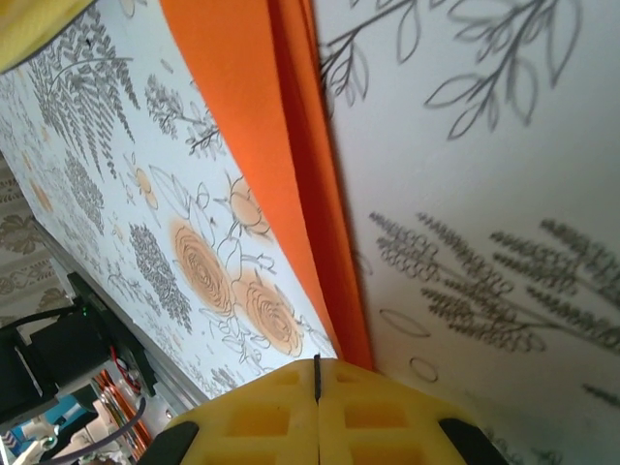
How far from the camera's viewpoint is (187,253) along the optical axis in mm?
150

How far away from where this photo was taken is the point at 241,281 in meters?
0.124

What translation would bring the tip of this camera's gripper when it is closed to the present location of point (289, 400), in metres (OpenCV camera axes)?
(-0.006, -0.004, -0.023)

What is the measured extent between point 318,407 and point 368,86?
0.180 feet

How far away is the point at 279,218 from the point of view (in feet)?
0.280

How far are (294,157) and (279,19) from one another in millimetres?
24

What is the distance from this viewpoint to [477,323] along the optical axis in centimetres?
6.4

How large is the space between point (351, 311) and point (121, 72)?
0.352ft

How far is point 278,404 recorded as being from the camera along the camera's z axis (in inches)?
2.74

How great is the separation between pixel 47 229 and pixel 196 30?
51.5 centimetres

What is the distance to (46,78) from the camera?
0.626 feet

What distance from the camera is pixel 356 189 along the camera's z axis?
2.80 inches

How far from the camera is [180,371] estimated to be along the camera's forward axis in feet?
0.842

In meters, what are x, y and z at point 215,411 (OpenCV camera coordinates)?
(-0.017, 0.031, 0.066)

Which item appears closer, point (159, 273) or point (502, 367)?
point (502, 367)

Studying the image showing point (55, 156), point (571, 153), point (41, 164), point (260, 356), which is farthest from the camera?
point (41, 164)

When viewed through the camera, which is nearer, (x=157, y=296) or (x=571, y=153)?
(x=571, y=153)

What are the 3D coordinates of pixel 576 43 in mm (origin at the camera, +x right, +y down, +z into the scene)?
(28, -20, 40)

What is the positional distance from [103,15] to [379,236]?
4.37 inches

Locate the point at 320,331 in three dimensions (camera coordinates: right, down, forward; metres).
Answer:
(0.002, 0.027, 0.103)

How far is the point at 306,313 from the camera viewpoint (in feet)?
0.339

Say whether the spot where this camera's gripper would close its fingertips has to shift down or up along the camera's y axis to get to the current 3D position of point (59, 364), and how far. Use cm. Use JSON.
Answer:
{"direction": "down", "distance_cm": 9.2}

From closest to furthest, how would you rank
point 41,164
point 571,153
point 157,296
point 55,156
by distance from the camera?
1. point 571,153
2. point 157,296
3. point 55,156
4. point 41,164

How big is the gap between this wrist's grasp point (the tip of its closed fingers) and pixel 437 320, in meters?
0.037

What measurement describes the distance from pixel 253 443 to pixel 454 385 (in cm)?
4.1

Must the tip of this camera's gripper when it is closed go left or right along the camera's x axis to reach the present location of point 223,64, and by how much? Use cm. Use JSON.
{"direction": "left", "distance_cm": 2.0}

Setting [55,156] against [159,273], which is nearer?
[159,273]
